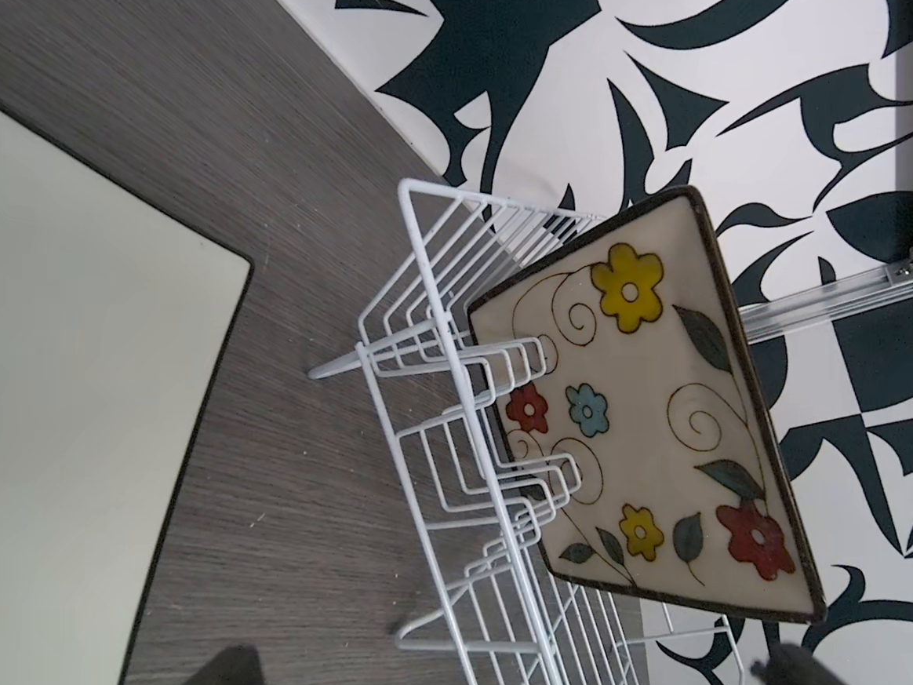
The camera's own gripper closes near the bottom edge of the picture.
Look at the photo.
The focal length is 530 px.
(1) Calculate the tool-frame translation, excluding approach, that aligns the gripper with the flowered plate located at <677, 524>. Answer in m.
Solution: Right 0.105 m, down 0.125 m.
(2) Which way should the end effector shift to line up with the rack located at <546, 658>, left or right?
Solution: Right.
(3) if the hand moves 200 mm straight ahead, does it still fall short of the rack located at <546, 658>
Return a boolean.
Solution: False
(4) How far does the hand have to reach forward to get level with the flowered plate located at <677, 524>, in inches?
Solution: 7.1 in.
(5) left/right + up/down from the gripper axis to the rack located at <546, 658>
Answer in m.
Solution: Right 0.020 m, down 0.114 m.
